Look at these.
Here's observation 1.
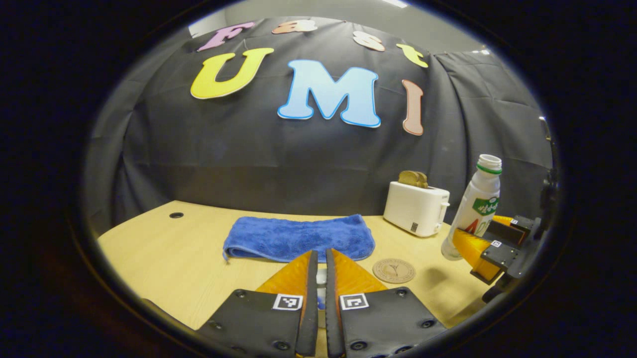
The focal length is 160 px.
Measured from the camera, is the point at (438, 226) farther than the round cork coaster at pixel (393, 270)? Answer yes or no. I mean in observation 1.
Yes.
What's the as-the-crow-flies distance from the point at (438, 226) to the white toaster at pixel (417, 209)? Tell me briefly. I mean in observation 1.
Looks like 11.1 cm.
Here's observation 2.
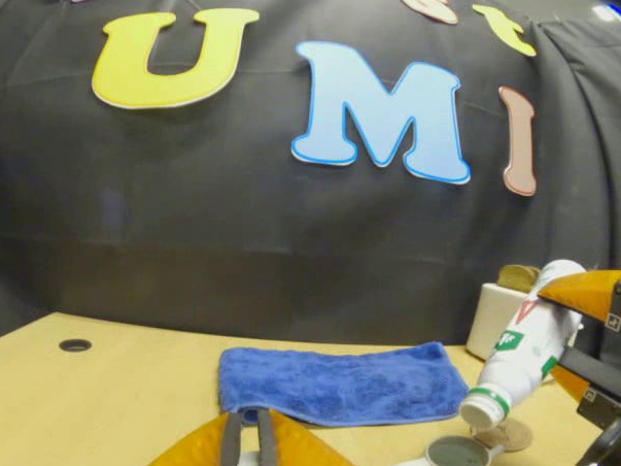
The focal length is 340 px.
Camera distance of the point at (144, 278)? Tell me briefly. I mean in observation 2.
Close to 60.7 cm.
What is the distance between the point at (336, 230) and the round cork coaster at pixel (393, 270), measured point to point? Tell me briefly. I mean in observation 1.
Looks like 20.1 cm.
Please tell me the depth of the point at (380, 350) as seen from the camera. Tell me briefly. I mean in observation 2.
66.6 cm or so.
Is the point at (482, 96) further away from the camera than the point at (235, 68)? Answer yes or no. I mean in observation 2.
Yes.
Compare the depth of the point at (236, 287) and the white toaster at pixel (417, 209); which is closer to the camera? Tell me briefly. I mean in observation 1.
The nearer one is the point at (236, 287).
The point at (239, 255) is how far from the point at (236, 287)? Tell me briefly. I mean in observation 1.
10.5 cm
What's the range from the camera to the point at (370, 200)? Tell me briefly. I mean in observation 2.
Its depth is about 66.9 cm.
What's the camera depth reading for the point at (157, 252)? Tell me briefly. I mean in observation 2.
Close to 60.7 cm.
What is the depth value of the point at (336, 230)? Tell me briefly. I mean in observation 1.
42.2 cm, roughly.
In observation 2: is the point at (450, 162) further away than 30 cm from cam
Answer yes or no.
Yes.
